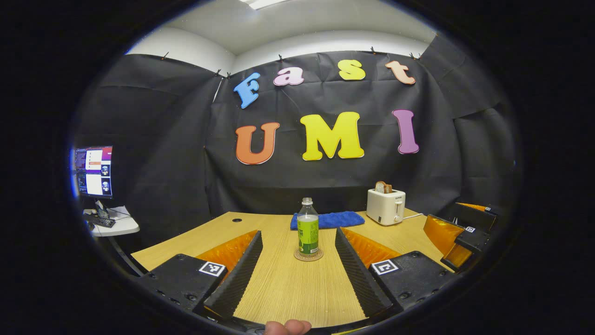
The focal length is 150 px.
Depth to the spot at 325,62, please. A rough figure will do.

787 millimetres

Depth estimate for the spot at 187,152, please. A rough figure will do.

740 millimetres

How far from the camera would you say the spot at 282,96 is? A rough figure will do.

857 millimetres

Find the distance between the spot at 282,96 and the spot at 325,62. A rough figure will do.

451 millimetres

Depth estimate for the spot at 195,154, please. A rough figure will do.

794 millimetres

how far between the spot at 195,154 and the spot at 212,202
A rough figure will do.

370 millimetres

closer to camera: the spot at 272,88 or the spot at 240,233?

the spot at 240,233

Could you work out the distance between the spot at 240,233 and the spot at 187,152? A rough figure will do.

661 millimetres

